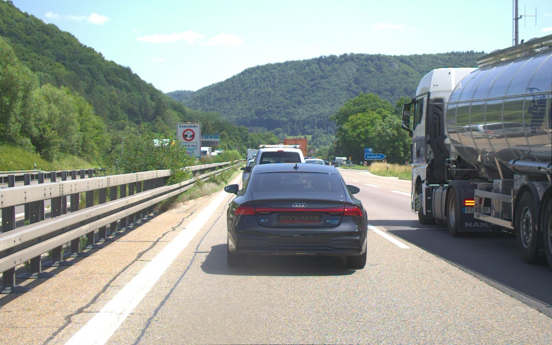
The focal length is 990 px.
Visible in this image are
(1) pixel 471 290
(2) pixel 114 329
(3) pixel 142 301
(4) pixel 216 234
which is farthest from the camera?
(4) pixel 216 234

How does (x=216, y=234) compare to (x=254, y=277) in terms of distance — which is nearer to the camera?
(x=254, y=277)

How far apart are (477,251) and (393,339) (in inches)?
332

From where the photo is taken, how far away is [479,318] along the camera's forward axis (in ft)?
30.6

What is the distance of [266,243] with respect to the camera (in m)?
12.0

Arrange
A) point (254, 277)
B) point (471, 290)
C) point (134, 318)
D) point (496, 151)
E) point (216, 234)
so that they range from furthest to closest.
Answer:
point (216, 234), point (496, 151), point (254, 277), point (471, 290), point (134, 318)

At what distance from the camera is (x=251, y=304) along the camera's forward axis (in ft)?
32.6

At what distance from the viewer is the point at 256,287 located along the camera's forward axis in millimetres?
11373

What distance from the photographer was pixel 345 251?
1203cm

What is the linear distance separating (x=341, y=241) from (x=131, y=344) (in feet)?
14.8

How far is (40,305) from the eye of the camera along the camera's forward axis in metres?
9.82

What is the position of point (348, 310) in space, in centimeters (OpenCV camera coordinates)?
(74, 140, 984)

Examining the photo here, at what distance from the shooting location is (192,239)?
1779 cm

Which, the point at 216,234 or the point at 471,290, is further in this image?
the point at 216,234

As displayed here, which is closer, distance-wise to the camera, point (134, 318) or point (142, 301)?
point (134, 318)

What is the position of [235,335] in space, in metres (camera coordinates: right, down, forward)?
(-0.32, 1.40, 8.34)

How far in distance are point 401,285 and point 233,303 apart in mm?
2477

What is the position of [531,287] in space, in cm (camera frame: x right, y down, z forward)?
(306, 140, 1174)

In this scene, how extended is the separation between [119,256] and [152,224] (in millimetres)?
6799

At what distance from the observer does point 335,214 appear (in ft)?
39.6

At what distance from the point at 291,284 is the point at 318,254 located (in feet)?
1.88

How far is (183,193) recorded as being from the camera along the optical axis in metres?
27.3

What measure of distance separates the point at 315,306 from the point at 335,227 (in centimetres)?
225
